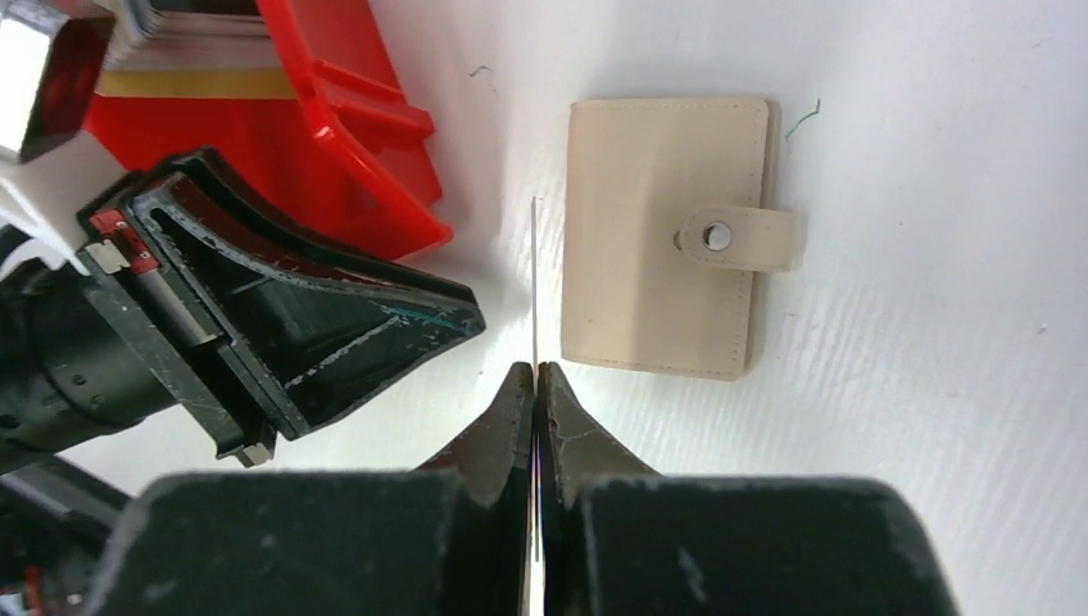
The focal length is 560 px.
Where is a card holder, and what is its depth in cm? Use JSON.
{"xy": [660, 245], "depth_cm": 21.2}
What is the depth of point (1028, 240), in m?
0.180
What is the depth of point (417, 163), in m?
0.243
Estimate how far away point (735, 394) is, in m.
0.222
